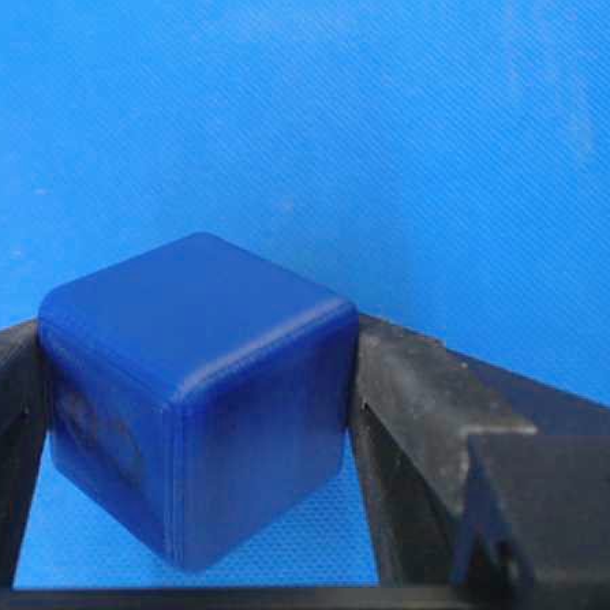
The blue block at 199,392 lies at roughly 124 mm from the camera.
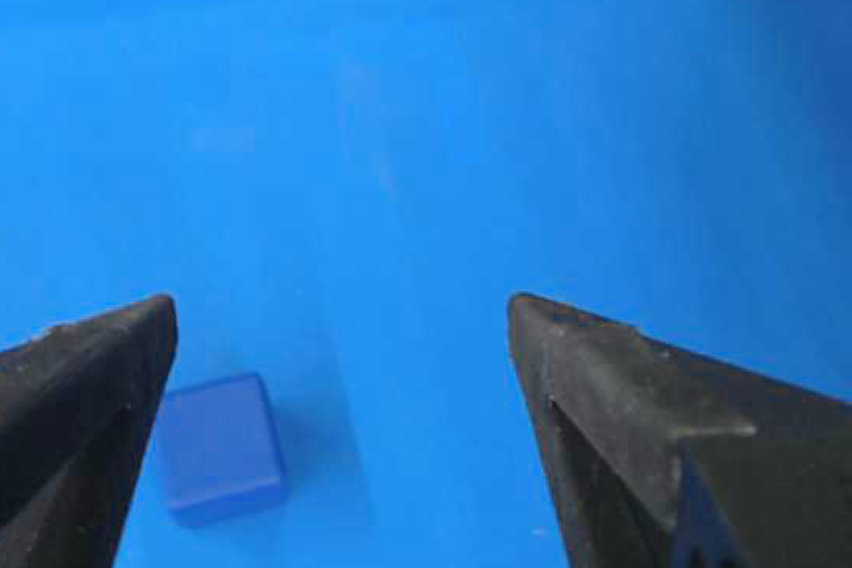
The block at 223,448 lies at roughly 333 mm from the camera.
